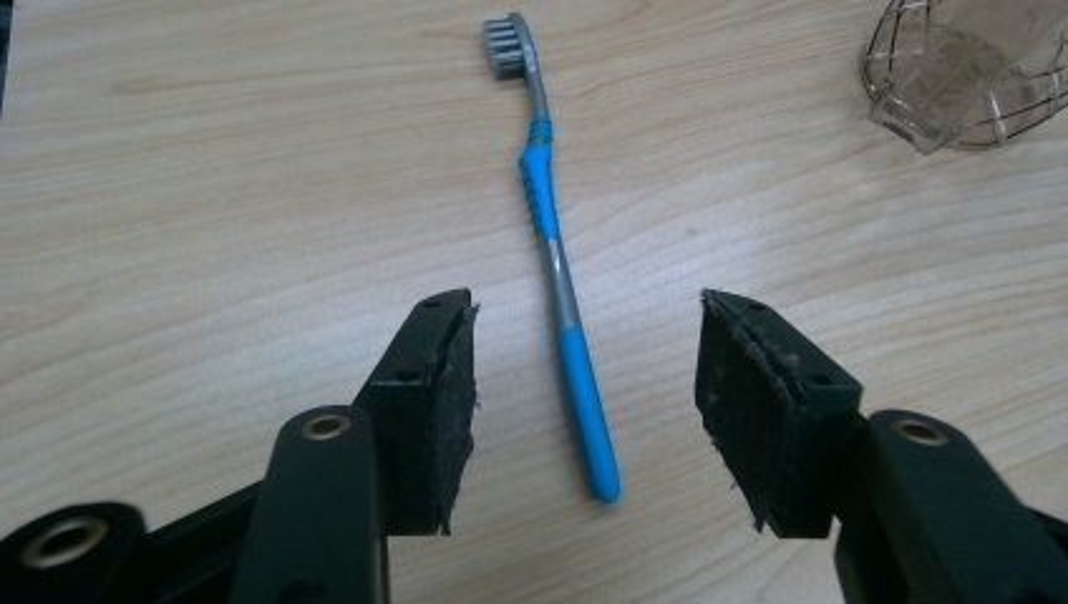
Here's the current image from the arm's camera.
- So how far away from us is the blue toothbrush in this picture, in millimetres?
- Depth: 206 millimeters.
